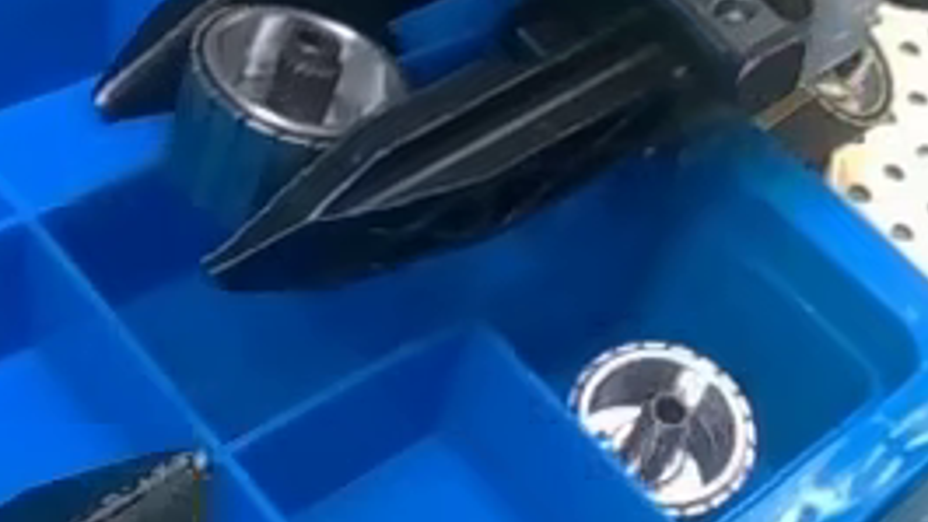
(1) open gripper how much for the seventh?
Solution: I'd put it at 3.5 cm.
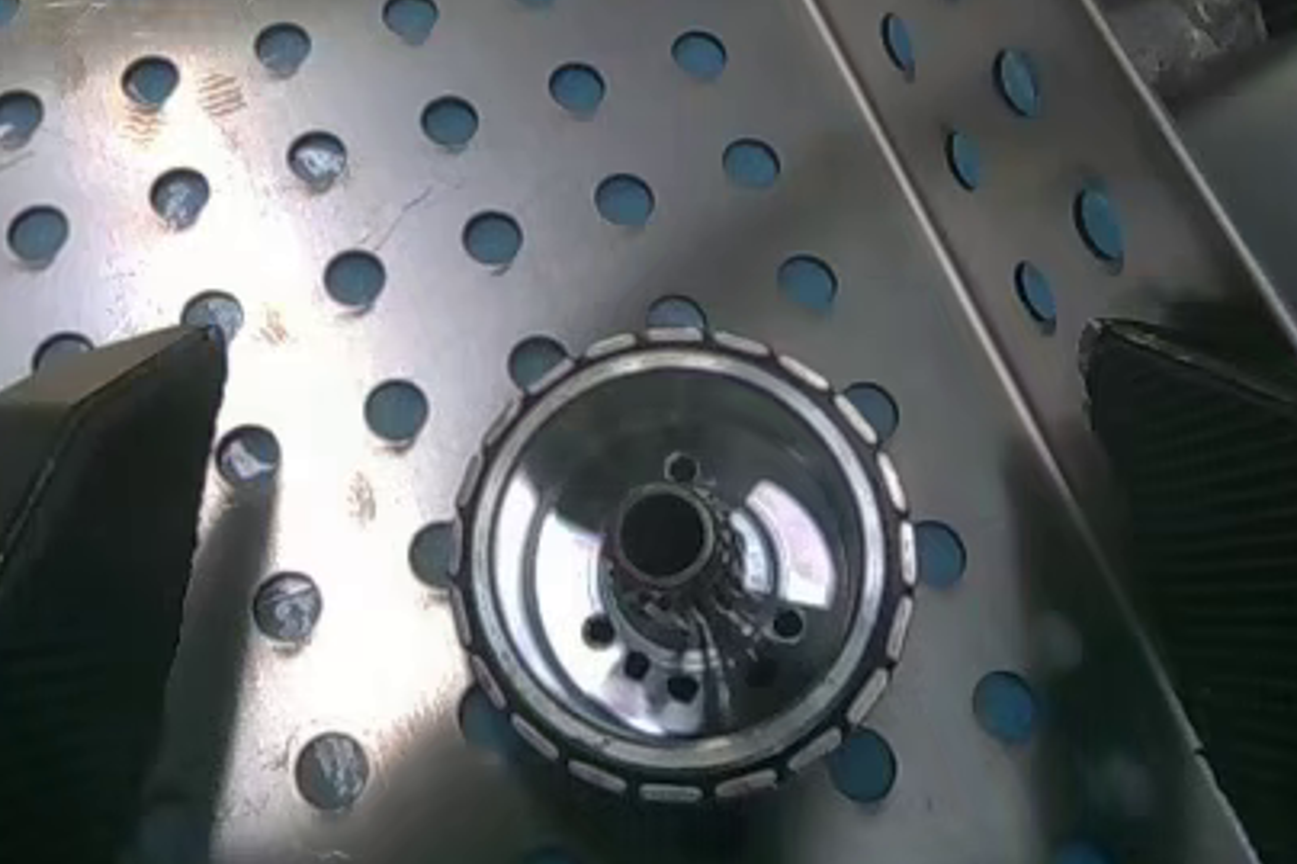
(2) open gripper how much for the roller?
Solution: I'd put it at 3.5 cm.
